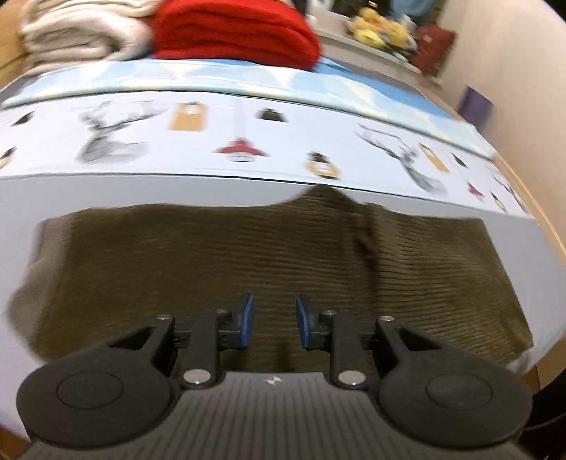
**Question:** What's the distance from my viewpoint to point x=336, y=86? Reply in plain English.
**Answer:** The camera sees point x=336, y=86 at a depth of 75.7 centimeters.

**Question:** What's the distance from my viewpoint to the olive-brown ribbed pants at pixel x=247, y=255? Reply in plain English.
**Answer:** The camera sees the olive-brown ribbed pants at pixel x=247, y=255 at a depth of 25.1 centimeters.

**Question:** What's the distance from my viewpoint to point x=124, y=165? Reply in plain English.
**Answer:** The camera sees point x=124, y=165 at a depth of 33.0 centimeters.

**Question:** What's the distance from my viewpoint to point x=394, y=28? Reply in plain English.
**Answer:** The camera sees point x=394, y=28 at a depth of 106.4 centimeters.

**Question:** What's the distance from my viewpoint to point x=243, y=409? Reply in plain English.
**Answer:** The camera sees point x=243, y=409 at a depth of 4.9 centimeters.

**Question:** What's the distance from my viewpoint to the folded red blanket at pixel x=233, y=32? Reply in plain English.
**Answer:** The camera sees the folded red blanket at pixel x=233, y=32 at a depth of 63.4 centimeters.

